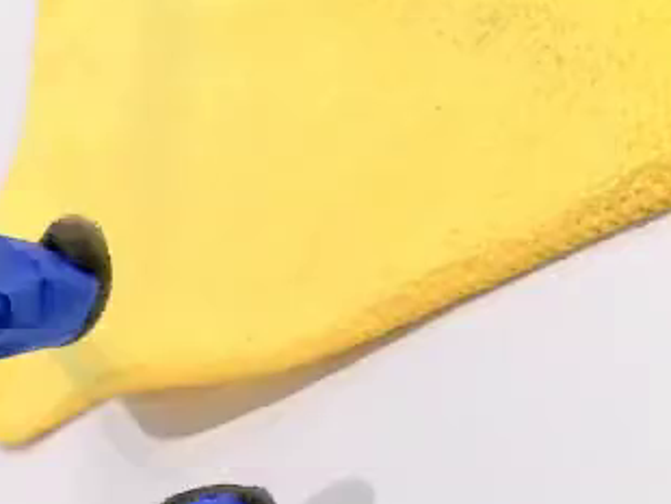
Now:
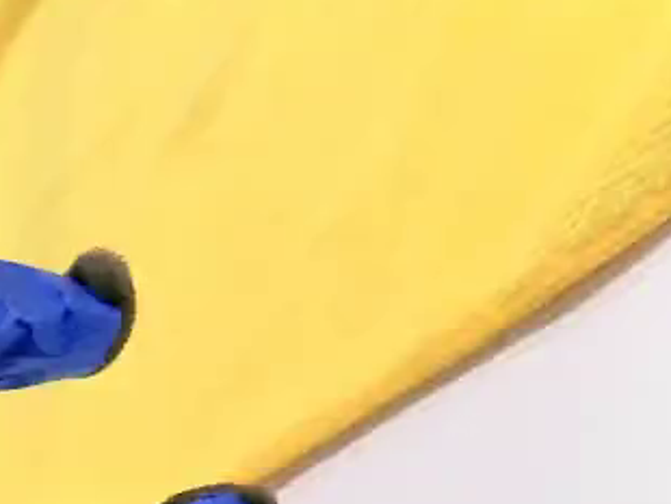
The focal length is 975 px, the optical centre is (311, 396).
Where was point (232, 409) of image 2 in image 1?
[381, 222]
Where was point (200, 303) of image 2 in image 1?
[358, 91]
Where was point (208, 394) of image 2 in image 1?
[355, 203]
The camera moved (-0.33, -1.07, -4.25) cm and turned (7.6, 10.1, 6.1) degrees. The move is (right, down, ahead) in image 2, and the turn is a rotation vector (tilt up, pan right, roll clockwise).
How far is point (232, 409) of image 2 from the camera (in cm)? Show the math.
Same point in image 1: (381, 222)
Lens distortion: small
Without the rotation = (381, 222) rotated by (-7.6, -10.1, -6.1) degrees = (197, 356)
Shift in y = 356 - 409 = -53 px
Pixels from centre = 356 - 396 = -40 px
Depth = (focal length × move down - pixels from centre × move ahead) / shift = (975 × (-1.07) - (-40) × (-4.25)) / (-53) = (-1043.25 - 170) / (-53) = -1213.25 / (-53) = 22.9 cm
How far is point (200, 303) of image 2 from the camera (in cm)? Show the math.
Same point in image 1: (358, 91)
Lens distortion: small
Without the rotation = (358, 91) rotated by (-7.6, -10.1, -6.1) degrees = (161, 232)
Shift in y = 232 - 303 = -71 px
Pixels from centre = 232 - 396 = -164 px
Depth = (focal length × move down - pixels from centre × move ahead) / shift = (975 × (-1.07) - (-164) × (-4.25)) / (-71) = (-1043.25 - 697) / (-71) = -1740.25 / (-71) = 24.5 cm
